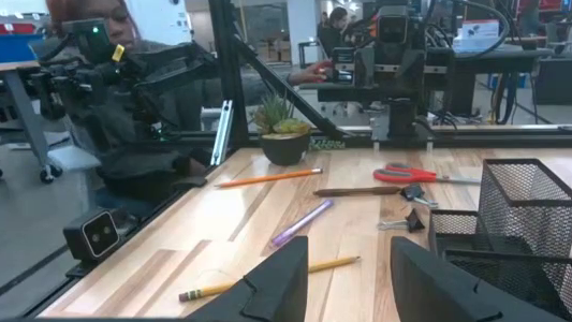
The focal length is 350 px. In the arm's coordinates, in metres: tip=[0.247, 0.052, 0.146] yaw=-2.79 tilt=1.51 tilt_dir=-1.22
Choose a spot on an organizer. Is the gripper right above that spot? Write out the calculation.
Organizer: at (528, 211)
Spot straight below the gripper: below the image
Offset right in the image ≈ 0.157 m
Offset up in the image ≈ 0.156 m
Image right, in the arm's axes = (cos(yaw), sin(yaw)) = (cos(-2.79), sin(-2.79)) = (-0.939, -0.344)
Image up, in the arm's axes = (-sin(yaw), cos(yaw)) = (0.344, -0.939)
Move = offset right · image right + offset up · image up = 0.157 · (-0.939, -0.344) + 0.156 · (0.344, -0.939) = (-0.094, -0.200) m
Target = tip + move = (0.247, 0.052) + (-0.094, -0.200) = (0.153, -0.148) m
Length of the move = √((-0.094)² + (-0.200)²) = 0.221 m
Lined up (within 0.02 m)? 0.221 ≥ 0.02, so no
